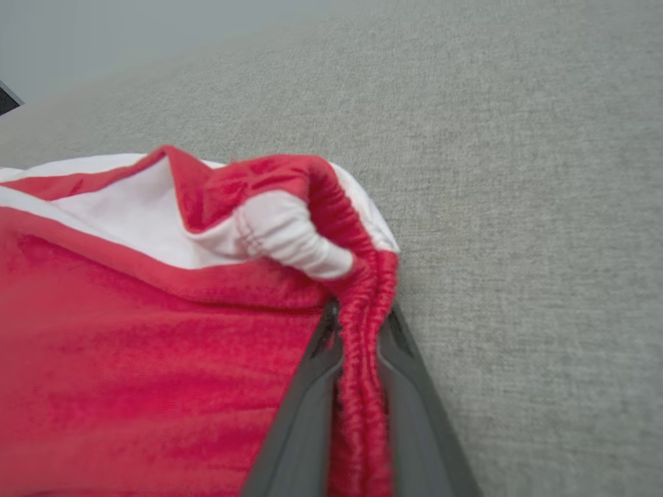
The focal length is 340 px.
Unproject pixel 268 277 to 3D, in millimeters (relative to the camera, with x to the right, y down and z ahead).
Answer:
(-18, 9, 101)

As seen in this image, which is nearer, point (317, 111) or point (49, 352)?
point (49, 352)

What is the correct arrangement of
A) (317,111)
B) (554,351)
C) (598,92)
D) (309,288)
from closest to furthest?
(554,351), (309,288), (598,92), (317,111)

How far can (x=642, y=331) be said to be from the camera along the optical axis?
7.3cm

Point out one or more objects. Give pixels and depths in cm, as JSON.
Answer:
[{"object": "stretchy waistband", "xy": [364, 277], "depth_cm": 9.1}]

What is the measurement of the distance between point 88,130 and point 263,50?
13.9 cm

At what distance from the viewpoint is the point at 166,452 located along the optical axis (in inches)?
3.43

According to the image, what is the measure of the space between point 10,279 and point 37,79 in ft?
2.99

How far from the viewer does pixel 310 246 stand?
83 millimetres

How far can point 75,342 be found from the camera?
113 millimetres

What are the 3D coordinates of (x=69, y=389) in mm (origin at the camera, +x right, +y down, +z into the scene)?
(-82, 44, 106)

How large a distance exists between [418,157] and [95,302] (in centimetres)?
12.9

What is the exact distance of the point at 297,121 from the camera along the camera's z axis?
168 millimetres

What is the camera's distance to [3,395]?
113 millimetres

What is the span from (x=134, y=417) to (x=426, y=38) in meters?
0.21

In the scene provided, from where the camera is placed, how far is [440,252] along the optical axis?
10.3cm

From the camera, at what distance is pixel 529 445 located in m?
0.07
